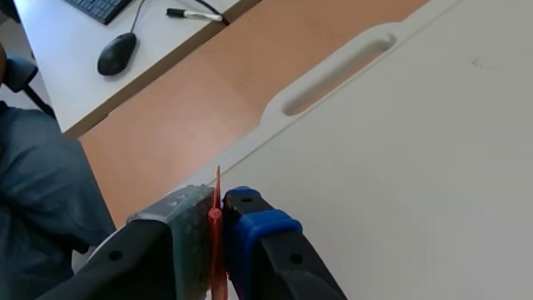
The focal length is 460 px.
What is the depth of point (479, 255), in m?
0.25
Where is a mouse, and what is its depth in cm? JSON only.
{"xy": [114, 58], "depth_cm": 82.5}
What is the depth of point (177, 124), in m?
0.72
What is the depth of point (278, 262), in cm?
9.0
